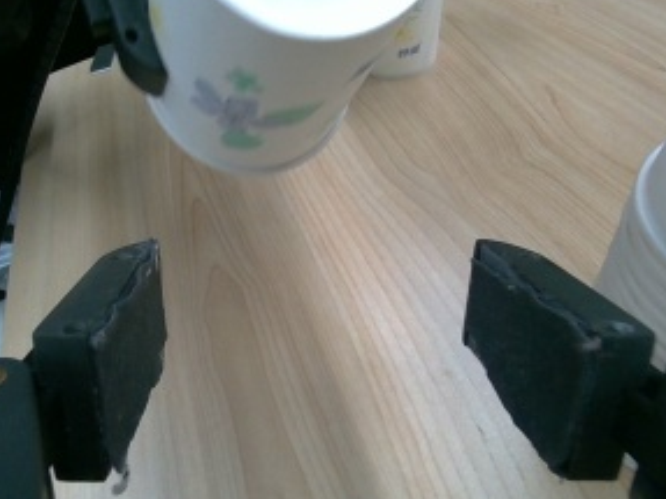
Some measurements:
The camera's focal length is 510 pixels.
**How much distance separates the camera from pixel (91, 293)?
A. 75 mm B. 111 mm C. 165 mm**
A

**Which one is less deep in the scene, pixel (476, 158) or pixel (77, 340)?
A. pixel (476, 158) B. pixel (77, 340)**
B

**I want to know how far pixel (177, 490) is from the camera.
A. 196 mm B. 45 mm C. 94 mm**
A

**Calculate the distance from pixel (553, 75) to pixel (66, 453).
A. 124 mm B. 206 mm C. 75 mm D. 342 mm**
D

**Is pixel (66, 453) in front of pixel (293, 107), as seen from the camera?
A. Yes B. No**
A

